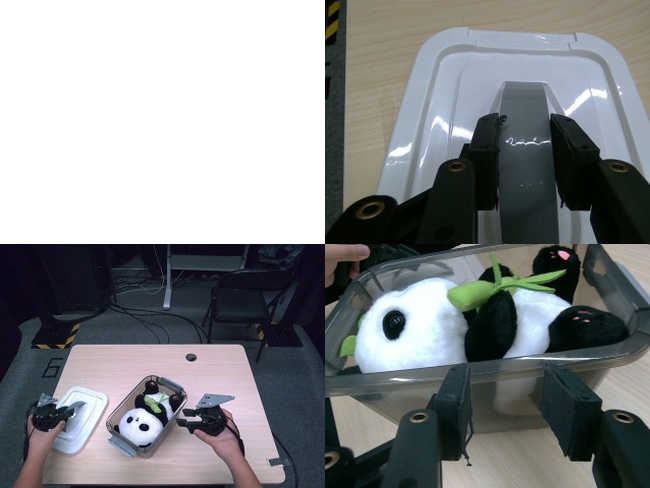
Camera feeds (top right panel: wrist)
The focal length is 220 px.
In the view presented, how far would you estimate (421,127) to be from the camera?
0.157m

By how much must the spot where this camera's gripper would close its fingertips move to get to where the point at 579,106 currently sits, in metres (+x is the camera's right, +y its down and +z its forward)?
(0.050, -0.020, 0.050)

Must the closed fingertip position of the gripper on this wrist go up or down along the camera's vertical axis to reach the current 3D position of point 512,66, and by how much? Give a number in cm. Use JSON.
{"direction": "up", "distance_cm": 5.4}

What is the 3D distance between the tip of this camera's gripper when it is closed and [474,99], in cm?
7.1

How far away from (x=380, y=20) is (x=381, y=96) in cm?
9.4

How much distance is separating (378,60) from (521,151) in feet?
0.545

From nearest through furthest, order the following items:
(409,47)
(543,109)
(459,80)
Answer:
(543,109) → (459,80) → (409,47)

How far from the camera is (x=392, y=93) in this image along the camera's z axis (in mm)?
181

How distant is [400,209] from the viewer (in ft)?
0.214

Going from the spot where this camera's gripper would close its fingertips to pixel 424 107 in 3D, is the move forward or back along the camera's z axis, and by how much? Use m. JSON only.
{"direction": "forward", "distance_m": 0.050}

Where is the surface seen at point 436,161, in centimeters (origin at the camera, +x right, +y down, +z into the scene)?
(-3.4, 2.6, 15.1)

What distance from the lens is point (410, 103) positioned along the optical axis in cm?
16.4

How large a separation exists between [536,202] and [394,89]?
14.8 cm

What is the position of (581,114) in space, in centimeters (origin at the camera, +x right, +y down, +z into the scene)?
(7.0, -0.6, 15.9)

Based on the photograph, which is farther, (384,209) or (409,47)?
(409,47)

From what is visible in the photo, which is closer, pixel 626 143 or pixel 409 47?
pixel 626 143

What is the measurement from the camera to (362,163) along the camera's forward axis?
0.505 feet

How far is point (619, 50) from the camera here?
0.641ft

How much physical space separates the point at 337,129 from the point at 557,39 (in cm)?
93.0

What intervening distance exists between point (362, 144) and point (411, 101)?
0.045 m

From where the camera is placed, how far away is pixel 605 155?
143 mm

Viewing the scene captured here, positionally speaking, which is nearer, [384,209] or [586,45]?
[384,209]

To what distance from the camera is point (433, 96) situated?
170 millimetres

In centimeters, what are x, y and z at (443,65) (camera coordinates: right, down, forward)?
(-3.6, -4.6, 18.4)

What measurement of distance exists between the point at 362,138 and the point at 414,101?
44 millimetres

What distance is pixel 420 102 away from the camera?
163mm

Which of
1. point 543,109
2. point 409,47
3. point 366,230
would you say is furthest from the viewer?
point 409,47
